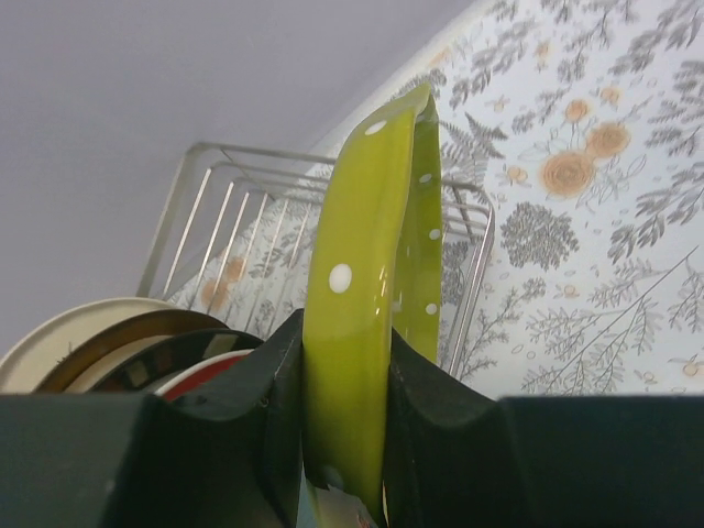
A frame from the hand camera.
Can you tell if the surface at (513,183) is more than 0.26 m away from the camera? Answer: yes
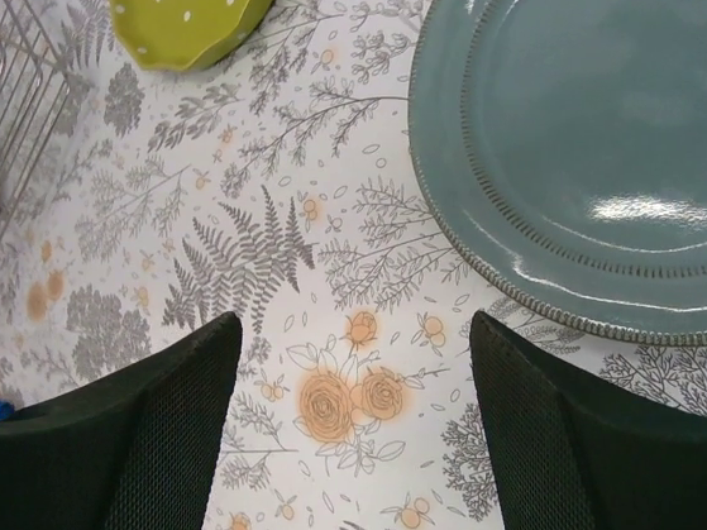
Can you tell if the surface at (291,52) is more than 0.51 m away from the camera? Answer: no
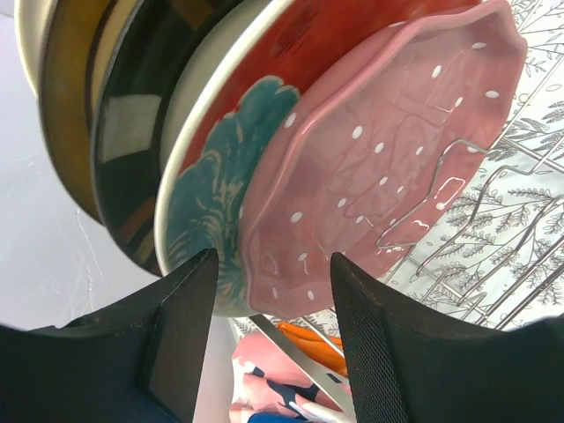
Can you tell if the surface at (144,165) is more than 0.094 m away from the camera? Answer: yes
